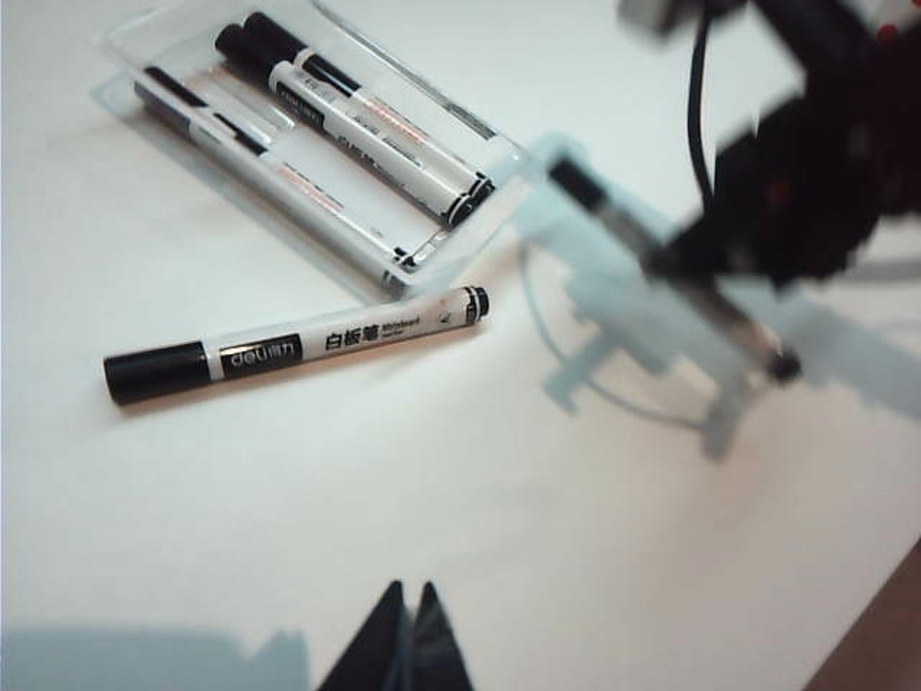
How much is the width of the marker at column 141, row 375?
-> 1.4 centimetres.
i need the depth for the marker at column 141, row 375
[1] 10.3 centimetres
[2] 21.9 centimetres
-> 2
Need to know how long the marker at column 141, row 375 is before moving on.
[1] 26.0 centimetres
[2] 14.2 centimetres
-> 2
